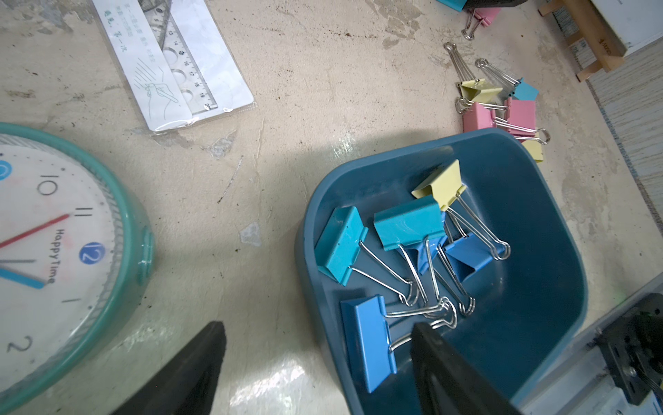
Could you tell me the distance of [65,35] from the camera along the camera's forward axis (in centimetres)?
15.5

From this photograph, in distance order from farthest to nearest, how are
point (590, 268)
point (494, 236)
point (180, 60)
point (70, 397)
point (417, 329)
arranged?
point (590, 268) → point (494, 236) → point (180, 60) → point (70, 397) → point (417, 329)

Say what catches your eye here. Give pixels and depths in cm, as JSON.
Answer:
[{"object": "round teal-rimmed clock", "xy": [137, 234], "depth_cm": 12.4}]

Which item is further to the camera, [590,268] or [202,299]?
[590,268]

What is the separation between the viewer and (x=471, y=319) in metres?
0.22

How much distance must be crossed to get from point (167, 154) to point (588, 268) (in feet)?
1.62

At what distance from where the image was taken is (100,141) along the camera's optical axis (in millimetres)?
148

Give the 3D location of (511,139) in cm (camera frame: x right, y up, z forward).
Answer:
(17.5, 5.6, 21.8)

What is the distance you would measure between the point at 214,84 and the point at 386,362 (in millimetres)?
233

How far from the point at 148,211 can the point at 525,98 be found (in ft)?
1.50

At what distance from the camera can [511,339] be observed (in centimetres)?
19.4

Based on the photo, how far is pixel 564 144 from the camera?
0.37 meters

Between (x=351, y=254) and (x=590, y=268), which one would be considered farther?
(x=590, y=268)

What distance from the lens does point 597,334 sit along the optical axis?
282 mm

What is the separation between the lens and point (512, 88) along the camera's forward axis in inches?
13.33

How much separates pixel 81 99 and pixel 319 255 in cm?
18.5

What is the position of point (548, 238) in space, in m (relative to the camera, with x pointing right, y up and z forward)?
(0.218, -0.032, 0.226)

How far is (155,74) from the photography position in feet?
0.54
